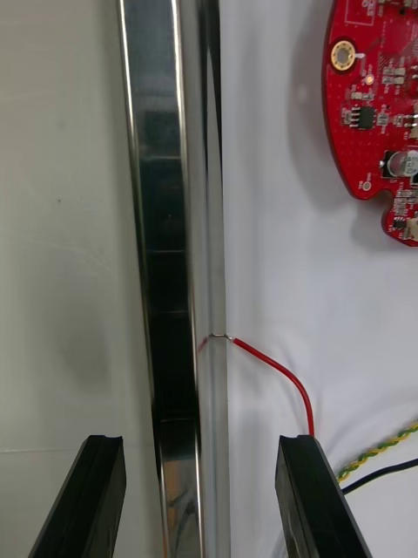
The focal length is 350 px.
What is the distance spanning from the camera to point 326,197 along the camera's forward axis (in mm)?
102

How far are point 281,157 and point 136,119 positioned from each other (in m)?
0.047

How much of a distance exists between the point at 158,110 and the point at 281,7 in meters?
0.051

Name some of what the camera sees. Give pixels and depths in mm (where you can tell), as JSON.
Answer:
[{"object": "circuit board", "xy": [379, 114], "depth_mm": 83}, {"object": "red cable", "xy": [283, 370]}]

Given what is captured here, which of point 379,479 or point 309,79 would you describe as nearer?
point 309,79

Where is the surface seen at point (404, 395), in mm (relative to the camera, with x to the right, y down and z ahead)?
(73, 42, 123)

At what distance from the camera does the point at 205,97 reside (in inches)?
3.48

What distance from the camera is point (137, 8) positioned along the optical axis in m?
0.063

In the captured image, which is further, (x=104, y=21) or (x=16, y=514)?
(x=16, y=514)

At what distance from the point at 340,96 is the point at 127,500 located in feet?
0.507

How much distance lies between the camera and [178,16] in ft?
0.207

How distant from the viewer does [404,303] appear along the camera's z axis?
11.3 centimetres

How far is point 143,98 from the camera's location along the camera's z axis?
0.218ft

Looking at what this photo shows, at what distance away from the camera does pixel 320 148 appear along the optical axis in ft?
0.320

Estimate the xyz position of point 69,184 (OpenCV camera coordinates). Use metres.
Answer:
(-0.038, -0.027, 0.099)

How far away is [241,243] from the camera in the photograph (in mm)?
104

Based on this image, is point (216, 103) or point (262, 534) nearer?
point (216, 103)

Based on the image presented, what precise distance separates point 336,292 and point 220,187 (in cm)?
5.0
